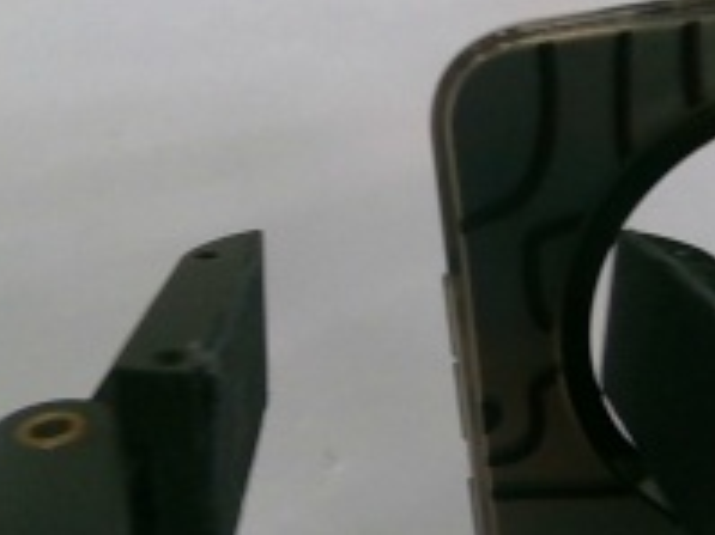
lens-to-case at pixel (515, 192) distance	100 mm
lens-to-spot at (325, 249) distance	254 mm
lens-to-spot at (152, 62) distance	270 mm
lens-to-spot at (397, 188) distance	284 mm
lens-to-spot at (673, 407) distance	82 mm
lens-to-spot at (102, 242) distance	222 mm
